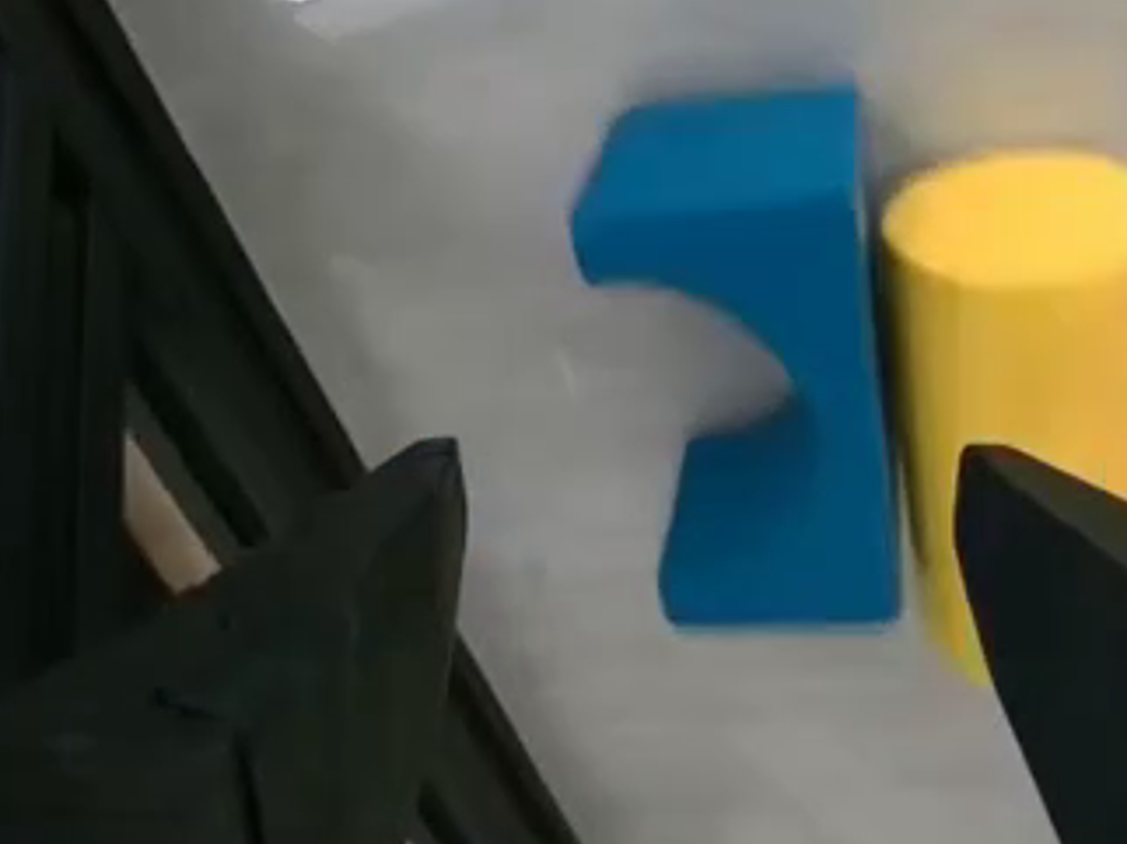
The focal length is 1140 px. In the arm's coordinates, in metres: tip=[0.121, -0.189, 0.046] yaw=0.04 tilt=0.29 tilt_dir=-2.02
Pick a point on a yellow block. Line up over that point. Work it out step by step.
Yellow block: pixel (1027, 232)
Spot straight below the gripper: (734, 308)
Gap right in the image ≈ 0.034 m
Gap up in the image ≈ 0.007 m
Image right, in the arm's axes = (cos(yaw), sin(yaw)) = (cos(0.04), sin(0.04)) = (0.999, 0.040)
Image up, in the arm's axes = (-sin(yaw), cos(yaw)) = (-0.040, 0.999)
Move = gap right * image right + gap up * image up = 0.034 * (0.999, 0.040) + 0.007 * (-0.040, 0.999) = (0.034, 0.008) m
Target = tip + move = (0.121, -0.189) + (0.034, 0.008) = (0.155, -0.181) m
Length of the move = sqrt(0.034^2 + 0.008^2) = 0.035 m
Lined up before the move (within 0.02 m)? 0.035 >= 0.02, so no
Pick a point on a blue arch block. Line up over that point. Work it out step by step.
Blue arch block: pixel (722, 215)
Spot straight below the gripper: (734, 308)
Gap right in the image ≈ -0.002 m
Gap up in the image ≈ 0.012 m
Image right, in the arm's axes = (cos(yaw), sin(yaw)) = (cos(0.04), sin(0.04)) = (0.999, 0.040)
Image up, in the arm's axes = (-sin(yaw), cos(yaw)) = (-0.040, 0.999)
Move = gap right * image right + gap up * image up = -0.002 * (0.999, 0.040) + 0.012 * (-0.040, 0.999) = (-0.002, 0.012) m
Target = tip + move = (0.121, -0.189) + (-0.002, 0.012) = (0.119, -0.177) m
Length of the move = sqrt((-0.002)^2 + 0.012^2) = 0.012 m
Lined up before the move (within 0.02 m)? 0.012 < 0.02, so yes
